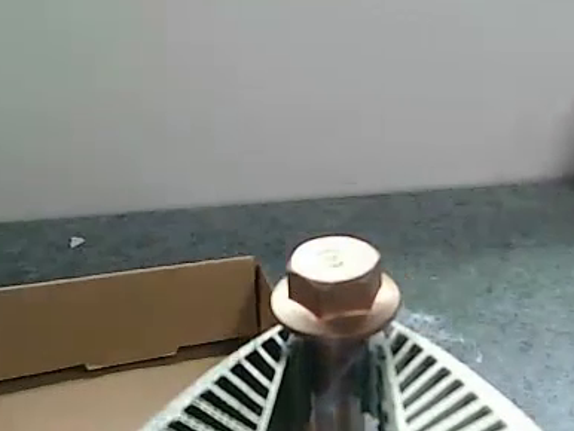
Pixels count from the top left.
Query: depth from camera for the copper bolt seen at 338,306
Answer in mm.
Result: Somewhere near 111 mm.
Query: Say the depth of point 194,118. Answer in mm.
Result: Roughly 502 mm.
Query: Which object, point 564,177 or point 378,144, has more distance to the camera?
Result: point 564,177
